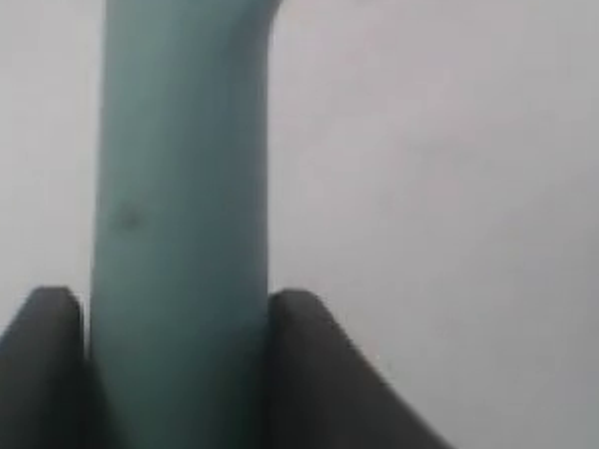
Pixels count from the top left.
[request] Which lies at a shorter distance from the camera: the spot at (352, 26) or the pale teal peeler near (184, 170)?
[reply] The pale teal peeler near (184, 170), it seems.
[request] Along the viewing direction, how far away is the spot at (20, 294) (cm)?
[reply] 18.8 cm or so.
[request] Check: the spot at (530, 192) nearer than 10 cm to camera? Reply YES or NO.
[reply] NO
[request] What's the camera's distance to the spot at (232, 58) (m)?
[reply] About 0.100 m from the camera.
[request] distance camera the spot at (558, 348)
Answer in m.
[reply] Somewhere near 0.208 m.
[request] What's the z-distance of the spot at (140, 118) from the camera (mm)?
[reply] Maybe 100 mm.
